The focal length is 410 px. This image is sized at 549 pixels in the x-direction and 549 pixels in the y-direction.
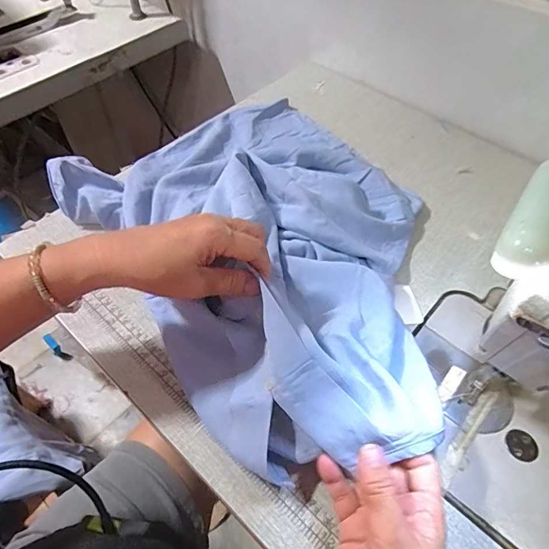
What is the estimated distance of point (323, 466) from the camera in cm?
28.8

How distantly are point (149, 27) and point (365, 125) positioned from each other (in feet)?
1.418

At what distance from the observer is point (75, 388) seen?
42.61 inches

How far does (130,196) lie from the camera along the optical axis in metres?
0.440

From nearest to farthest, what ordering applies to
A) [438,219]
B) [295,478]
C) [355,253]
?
[295,478] → [355,253] → [438,219]

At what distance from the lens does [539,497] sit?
31.2cm

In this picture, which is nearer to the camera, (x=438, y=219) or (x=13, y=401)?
(x=438, y=219)

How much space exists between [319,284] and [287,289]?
0.103 feet

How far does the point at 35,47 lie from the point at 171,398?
651 mm

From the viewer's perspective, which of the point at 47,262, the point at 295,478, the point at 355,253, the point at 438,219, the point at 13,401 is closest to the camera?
the point at 47,262

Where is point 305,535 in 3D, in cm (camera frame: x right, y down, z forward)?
(2.2, 18.5, 29.1)

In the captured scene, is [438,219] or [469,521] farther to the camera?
[438,219]

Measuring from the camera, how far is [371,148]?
54.9 cm

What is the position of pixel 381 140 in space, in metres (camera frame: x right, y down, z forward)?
(0.142, -0.177, 0.557)

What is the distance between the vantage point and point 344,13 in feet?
1.912

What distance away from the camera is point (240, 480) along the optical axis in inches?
12.22

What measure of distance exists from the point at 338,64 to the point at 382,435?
55.9 cm

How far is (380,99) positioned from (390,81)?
0.026 metres

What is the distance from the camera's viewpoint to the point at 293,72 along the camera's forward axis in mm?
663

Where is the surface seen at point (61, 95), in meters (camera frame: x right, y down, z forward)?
(-0.335, -0.282, 0.645)

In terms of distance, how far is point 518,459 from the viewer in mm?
328

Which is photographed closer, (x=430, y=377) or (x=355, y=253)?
(x=430, y=377)

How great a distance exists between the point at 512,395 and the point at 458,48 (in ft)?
1.357
